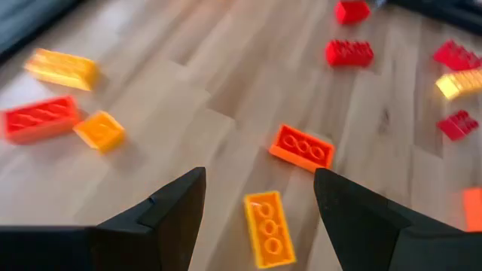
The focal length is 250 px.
**Is the pixel column number of the red block at (457, 125) higher than that of the image's centre column?**
Yes

**If a reach ended at the yellow-orange studded plastic brick at (272, 244) instead of the red block at (457, 125), which way must the arm go to fix it, right or left?**
Right

